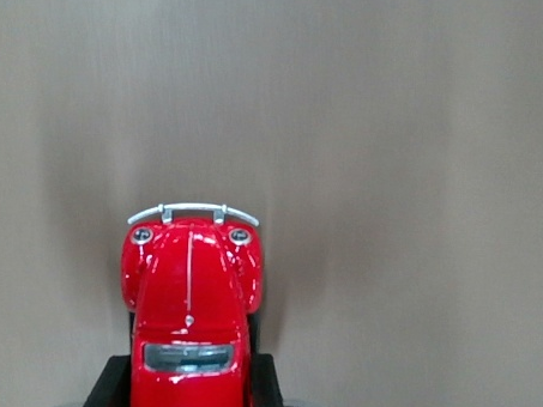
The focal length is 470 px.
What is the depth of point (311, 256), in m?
0.163
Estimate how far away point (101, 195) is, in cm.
16.1
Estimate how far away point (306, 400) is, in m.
0.170
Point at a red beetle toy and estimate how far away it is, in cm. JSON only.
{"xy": [191, 266], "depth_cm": 14.0}
